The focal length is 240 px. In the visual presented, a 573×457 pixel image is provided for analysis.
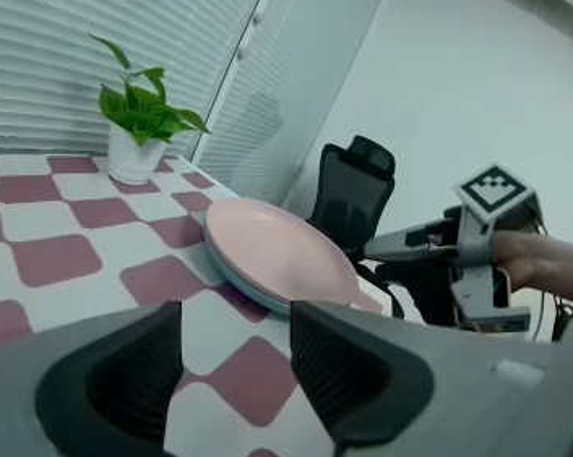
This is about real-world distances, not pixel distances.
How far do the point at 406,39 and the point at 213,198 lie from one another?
1792mm

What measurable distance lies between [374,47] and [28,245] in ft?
6.436

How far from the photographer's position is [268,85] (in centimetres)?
78.1

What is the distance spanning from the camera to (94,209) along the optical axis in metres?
0.268

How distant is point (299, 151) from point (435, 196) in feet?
3.223

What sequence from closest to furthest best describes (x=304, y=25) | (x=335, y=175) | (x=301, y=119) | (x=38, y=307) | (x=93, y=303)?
1. (x=38, y=307)
2. (x=93, y=303)
3. (x=304, y=25)
4. (x=301, y=119)
5. (x=335, y=175)

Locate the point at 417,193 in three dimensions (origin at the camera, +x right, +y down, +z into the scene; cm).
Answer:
(89.8, -21.2, 160.8)

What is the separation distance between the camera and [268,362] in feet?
0.781

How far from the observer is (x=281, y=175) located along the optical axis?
146.7cm

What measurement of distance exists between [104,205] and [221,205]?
0.590ft

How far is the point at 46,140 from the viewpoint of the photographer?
29.2 cm

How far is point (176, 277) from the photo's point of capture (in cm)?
26.5

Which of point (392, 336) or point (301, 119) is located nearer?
point (392, 336)

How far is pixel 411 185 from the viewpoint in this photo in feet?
5.256

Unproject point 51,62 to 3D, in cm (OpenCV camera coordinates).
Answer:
(-37.3, -25.8, 22.1)

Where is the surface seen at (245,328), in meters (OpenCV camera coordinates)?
(-0.041, 0.109, 0.260)

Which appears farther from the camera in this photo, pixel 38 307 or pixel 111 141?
pixel 111 141

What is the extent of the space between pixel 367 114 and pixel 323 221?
81.3 cm

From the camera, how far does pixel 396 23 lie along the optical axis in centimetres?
131.8

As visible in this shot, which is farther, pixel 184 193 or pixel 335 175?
pixel 335 175

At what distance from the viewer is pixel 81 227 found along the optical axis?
233 mm

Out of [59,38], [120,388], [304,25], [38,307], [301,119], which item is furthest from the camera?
[301,119]

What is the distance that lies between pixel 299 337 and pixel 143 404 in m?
0.075
